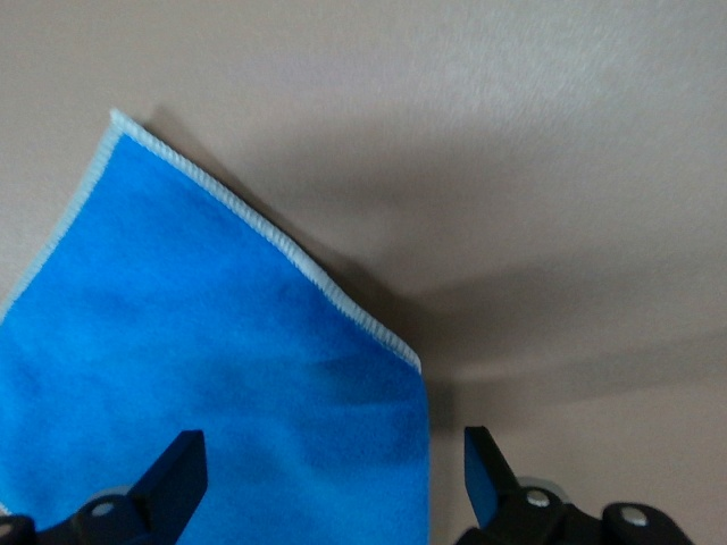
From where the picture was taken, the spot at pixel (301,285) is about eighteen centimetres away.
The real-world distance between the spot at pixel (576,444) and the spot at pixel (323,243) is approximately thirteen centimetres.
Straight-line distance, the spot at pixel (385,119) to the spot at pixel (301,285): seven centimetres.
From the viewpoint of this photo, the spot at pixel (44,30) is seventeen centimetres away.
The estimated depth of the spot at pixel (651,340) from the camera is sixteen centimetres.
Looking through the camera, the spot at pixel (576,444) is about eighteen centimetres away.
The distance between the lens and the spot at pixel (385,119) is sixteen centimetres.
